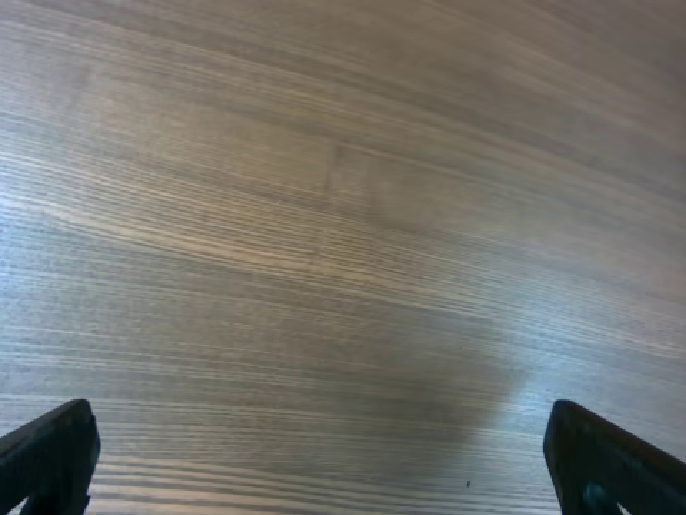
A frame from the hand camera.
(1) Which is the more distant of the spot at [573, 77] and the spot at [286, 129]?
a: the spot at [573, 77]
b: the spot at [286, 129]
Solution: a: the spot at [573, 77]
(2) What's the depth of the spot at [489, 462] in this frame?
a: 340 mm
b: 512 mm
Solution: a: 340 mm
(3) Estimate the distance from the camera to the spot at [296, 183].
a: 314 mm
b: 99 mm
c: 176 mm
Solution: a: 314 mm
(4) Work out whether the spot at [538, 57] or the spot at [176, 434] is the more distant one.
a: the spot at [176, 434]
b: the spot at [538, 57]
Solution: b: the spot at [538, 57]
(5) How much distance separates the camera from the spot at [510, 33]?
a: 403 mm
b: 259 mm
Solution: a: 403 mm
